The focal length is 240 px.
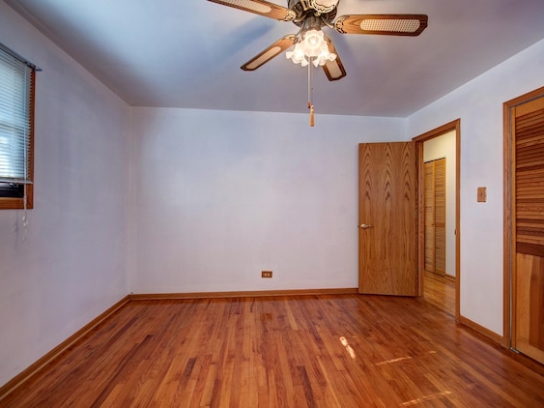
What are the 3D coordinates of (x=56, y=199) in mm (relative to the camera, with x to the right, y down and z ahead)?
(-1818, -37, 2106)

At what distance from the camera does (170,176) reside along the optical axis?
3.32 meters

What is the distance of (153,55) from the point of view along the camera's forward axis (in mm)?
2127

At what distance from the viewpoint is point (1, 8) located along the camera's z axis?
5.34 feet

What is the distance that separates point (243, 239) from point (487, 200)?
281cm

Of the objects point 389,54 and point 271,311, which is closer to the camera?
point 389,54

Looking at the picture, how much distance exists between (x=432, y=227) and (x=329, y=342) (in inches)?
138

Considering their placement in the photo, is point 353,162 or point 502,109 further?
point 353,162

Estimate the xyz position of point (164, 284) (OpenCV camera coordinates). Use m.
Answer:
(-1.43, 1.09, 3.28)

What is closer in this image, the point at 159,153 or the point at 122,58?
the point at 122,58

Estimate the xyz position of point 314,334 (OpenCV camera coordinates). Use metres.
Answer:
(0.42, 1.28, 2.33)

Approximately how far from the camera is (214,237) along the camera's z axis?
3.34 meters

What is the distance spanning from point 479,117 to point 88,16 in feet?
11.3

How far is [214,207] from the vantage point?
132 inches

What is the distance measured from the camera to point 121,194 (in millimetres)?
3097

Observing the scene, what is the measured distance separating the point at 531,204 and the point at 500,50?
1.32 meters

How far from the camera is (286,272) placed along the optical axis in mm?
3386

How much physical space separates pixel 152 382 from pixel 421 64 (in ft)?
11.2

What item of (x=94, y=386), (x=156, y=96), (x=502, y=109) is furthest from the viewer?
(x=156, y=96)

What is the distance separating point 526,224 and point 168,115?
13.3ft

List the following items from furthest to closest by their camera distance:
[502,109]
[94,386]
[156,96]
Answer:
[156,96]
[502,109]
[94,386]

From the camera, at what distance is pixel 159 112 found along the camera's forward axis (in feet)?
10.8

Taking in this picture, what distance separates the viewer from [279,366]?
1.86 meters
